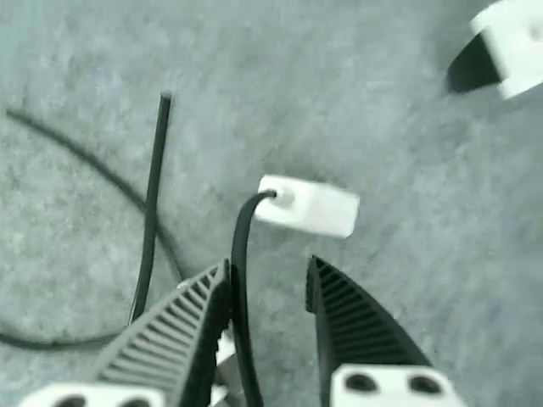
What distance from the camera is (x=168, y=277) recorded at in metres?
0.175

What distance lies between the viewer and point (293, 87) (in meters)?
0.199

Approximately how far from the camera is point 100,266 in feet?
0.572

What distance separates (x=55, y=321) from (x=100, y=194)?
59mm

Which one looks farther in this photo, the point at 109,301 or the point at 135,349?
the point at 109,301

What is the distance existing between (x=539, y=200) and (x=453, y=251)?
0.054 metres

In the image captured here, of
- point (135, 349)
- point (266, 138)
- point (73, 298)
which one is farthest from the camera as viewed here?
point (266, 138)

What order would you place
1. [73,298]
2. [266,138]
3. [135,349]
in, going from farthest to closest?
[266,138], [73,298], [135,349]

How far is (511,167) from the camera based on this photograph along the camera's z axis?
0.666ft

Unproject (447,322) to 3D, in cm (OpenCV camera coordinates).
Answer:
(9.0, 6.0, 18.8)

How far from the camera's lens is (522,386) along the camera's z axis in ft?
0.613

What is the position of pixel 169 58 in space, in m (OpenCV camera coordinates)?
(-0.047, -0.071, 0.196)

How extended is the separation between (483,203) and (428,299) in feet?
0.189

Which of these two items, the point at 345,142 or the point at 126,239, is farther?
the point at 345,142

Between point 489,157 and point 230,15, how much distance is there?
6.07 inches

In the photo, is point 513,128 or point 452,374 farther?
point 513,128

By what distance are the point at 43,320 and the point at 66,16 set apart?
14.7 cm

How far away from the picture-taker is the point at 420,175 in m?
0.201

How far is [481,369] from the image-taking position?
0.185 meters

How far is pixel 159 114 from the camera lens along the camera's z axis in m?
0.191

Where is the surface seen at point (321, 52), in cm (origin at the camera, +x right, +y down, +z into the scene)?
(3.1, -7.8, 20.4)

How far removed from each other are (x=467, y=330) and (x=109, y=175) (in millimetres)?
188

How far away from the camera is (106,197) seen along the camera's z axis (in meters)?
0.180
